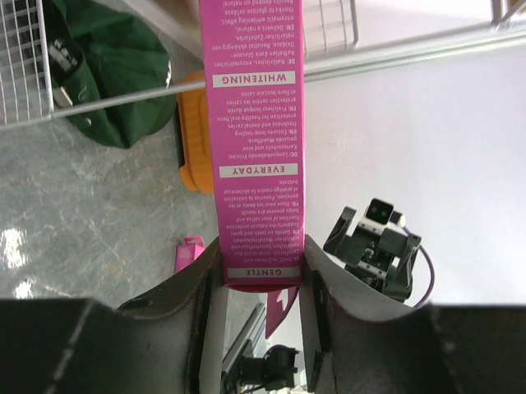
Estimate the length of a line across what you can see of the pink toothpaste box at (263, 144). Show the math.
True size: about 3.2 cm
Edge pixels: (211, 146), (303, 144)
Size in the image = sqrt((303 - 211)^2 + (146 - 144)^2) = 92 px
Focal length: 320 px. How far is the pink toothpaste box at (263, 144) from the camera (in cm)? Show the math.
Distance from the camera = focal length * true size / size in the image = 320 * 3.2 / 92 = 11.1 cm
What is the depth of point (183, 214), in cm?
62.3
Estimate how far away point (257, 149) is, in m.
0.11
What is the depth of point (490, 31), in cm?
19.4
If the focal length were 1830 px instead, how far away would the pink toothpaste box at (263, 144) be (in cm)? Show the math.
Distance from the camera = focal length * true size / size in the image = 1830 * 3.2 / 92 = 63.7 cm
